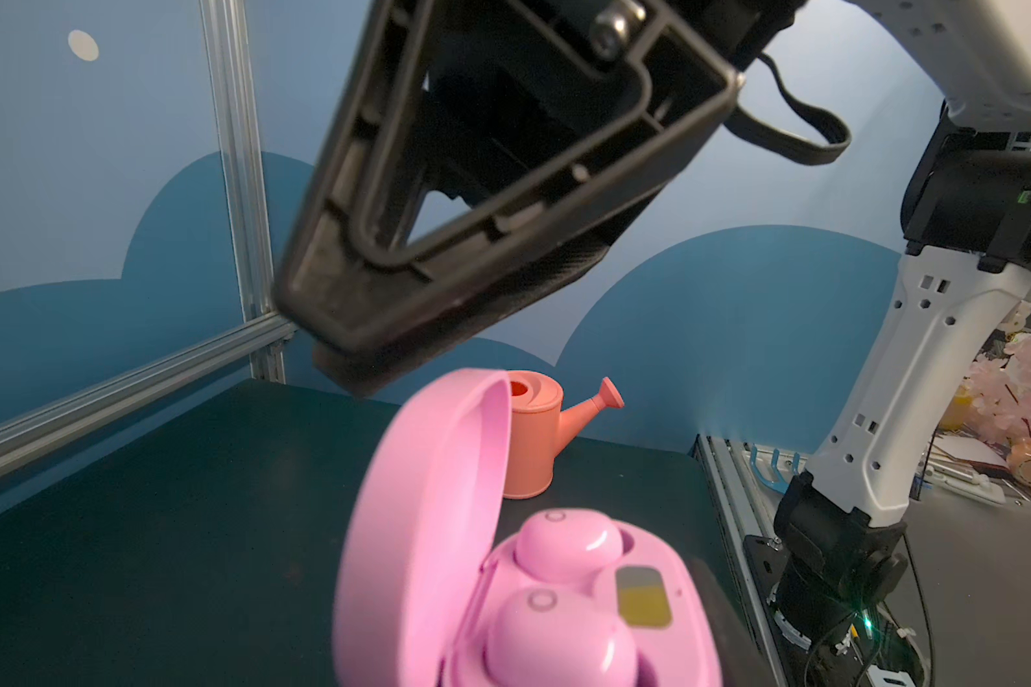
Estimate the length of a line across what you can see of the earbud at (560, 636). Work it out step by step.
Actual size ≈ 2.3 cm
Endpoints: (487, 636), (632, 636)
Size in the image = 632 - 487 = 145 px
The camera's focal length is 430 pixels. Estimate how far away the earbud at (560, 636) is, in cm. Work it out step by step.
Depth = focal length · actual size / size in the image = 430 · 2.3 / 145 = 6.8 cm
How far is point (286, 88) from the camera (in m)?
0.551
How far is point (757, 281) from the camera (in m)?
0.583
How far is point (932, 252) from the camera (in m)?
0.301
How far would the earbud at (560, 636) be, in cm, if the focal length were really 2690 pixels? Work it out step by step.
Depth = focal length · actual size / size in the image = 2690 · 2.3 / 145 = 42.7 cm
